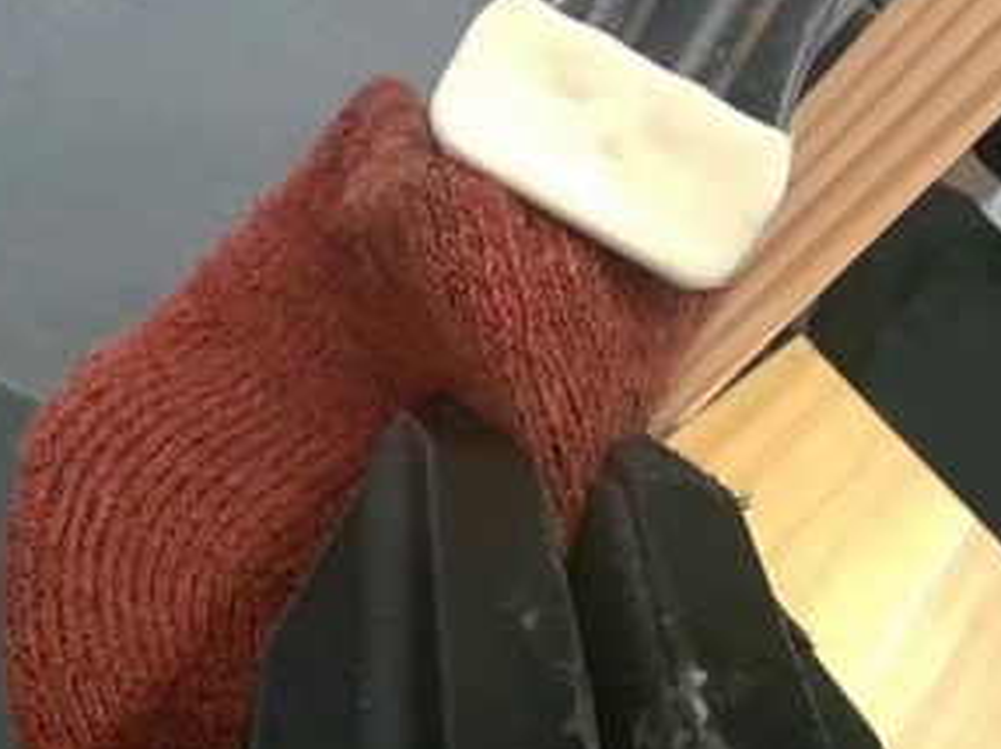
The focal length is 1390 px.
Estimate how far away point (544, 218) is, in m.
0.089
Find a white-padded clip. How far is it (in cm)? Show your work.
Position in the image: (596, 134)
Edge pixels: (458, 56), (762, 228)
Size in the image = √((762 − 458)² + (228 − 56)²) = 349 px
True size ≈ 2.2 cm
Depth = focal length × true size / size in the image = 1390 × 2.2 / 349 = 8.8 cm
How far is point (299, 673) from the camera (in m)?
0.069
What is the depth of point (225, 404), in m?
0.104
